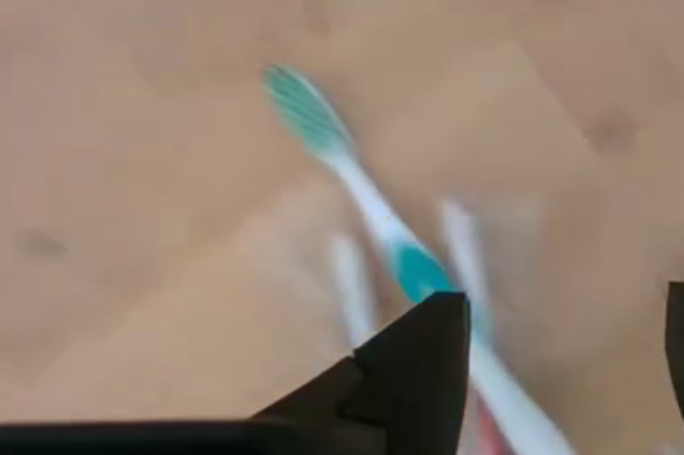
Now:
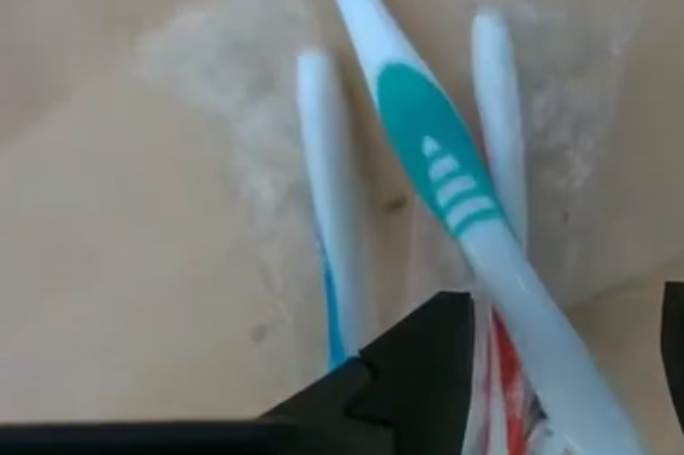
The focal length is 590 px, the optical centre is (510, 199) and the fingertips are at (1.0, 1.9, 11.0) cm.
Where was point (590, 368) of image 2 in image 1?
[542, 419]
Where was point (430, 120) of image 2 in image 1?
[422, 269]
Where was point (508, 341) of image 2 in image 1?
[491, 416]
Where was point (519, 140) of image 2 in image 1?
[483, 276]
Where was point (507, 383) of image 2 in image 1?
[492, 444]
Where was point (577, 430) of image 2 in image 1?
out of view
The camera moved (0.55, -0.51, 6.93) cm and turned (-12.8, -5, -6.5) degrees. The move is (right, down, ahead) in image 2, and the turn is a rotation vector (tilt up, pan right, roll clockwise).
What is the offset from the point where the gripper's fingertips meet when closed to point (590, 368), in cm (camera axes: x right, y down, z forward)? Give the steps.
In image 1: (542, 419)
Lens distortion: small
Without the rotation = (542, 419) rotated by (12.8, 5, 6.5) degrees = (574, 284)
Parallax in y = 284 - 368 = -84 px
Pixels from centre = 284 - 199 = 85 px
Depth = (focal length * move down - pixels from centre * move ahead) / parallax = (590 * (-0.51) - 85 * 6.93) / (-84) = (-300.9 - 589.05) / (-84) = -889.95 / (-84) = 10.6 cm
Right of the camera = (x - centre x) * depth / focal length = (590 - 510) * 10.6 / 590 = 1.4 cm
Down from the camera = (y - centre y) * depth / focal length = (368 - 199) * 10.6 / 590 = 3.0 cm
From the fingertips = (right, down, depth) - fingertips = (1.4, 3.0, 10.6) - (1.0, 1.9, 11.0) = (0.4, 1.1, -0.4) cm
Between the fingers? yes
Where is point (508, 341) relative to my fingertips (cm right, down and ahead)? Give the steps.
In image 1: (491, 416)
Lens distortion: small
Without the rotation = (491, 416) rotated by (12.8, 5, 6.5) degrees = (526, 275)
Parallax in y = 275 - 341 = -66 px
Pixels from centre = 275 - 199 = 76 px
Depth = (focal length * move down - pixels from centre * move ahead) / parallax = (590 * (-0.51) - 76 * 6.93) / (-66) = (-300.9 - 526.68) / (-66) = -827.58 / (-66) = 12.5 cm
Right of the camera = (x - centre x) * depth / focal length = (508 - 510) * 12.5 / 590 = 0.0 cm
Down from the camera = (y - centre y) * depth / focal length = (341 - 199) * 12.5 / 590 = 3.0 cm
From the fingertips = (right, down, depth) - fingertips = (0.0, 3.0, 12.5) - (1.0, 1.9, 11.0) = (-1.0, 1.1, 1.5) cm
Between the fingers? maybe
